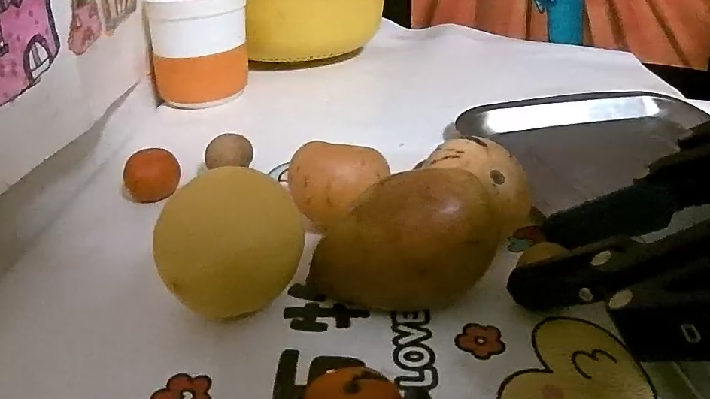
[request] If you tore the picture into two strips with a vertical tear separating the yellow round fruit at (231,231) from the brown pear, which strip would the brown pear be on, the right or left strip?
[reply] right
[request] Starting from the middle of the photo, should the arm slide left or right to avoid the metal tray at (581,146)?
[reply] left
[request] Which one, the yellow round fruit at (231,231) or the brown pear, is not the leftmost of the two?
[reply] the brown pear
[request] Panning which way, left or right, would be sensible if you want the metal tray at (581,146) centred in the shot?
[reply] right
